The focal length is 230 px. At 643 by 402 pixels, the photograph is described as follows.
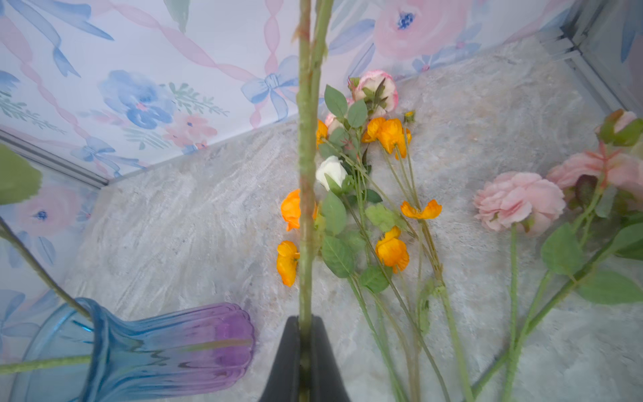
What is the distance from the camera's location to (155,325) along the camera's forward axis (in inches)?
9.39

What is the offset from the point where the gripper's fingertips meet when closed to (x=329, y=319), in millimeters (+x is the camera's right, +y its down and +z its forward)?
(37, 107, 225)

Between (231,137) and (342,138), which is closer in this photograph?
(342,138)

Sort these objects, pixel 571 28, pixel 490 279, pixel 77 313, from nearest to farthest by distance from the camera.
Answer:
pixel 77 313 → pixel 490 279 → pixel 571 28

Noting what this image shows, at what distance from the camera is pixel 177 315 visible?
0.267 meters

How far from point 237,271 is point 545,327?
1.343ft

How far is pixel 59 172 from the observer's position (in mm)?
662

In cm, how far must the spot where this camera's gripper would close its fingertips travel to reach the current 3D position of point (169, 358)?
22.3

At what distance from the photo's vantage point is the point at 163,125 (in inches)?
21.85

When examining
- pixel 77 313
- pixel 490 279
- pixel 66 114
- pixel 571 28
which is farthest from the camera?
pixel 66 114

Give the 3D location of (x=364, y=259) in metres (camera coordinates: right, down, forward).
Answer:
(0.088, 0.081, 0.333)

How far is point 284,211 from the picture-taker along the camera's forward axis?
0.359m

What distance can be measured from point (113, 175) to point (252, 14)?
26.60 inches

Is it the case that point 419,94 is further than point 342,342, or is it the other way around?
point 419,94

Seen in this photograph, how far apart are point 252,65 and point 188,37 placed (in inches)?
4.40

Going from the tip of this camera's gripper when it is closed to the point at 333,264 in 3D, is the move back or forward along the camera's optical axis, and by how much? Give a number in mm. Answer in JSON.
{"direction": "forward", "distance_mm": 225}

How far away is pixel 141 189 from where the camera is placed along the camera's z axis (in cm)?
62.9

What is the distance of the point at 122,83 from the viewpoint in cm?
46.0

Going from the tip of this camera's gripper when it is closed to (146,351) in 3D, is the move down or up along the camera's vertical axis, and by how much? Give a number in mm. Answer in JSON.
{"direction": "down", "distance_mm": 85}

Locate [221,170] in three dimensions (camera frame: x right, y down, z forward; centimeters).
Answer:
(-19.5, -6.6, 53.1)

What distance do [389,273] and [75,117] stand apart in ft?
2.447

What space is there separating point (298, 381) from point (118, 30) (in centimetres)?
54.3

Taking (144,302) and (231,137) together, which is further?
(231,137)

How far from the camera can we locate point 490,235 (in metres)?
0.284

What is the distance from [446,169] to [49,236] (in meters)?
0.978

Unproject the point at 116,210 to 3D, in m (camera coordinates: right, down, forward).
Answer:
(-0.531, 0.025, 0.638)

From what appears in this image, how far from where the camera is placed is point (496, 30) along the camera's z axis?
0.380 m
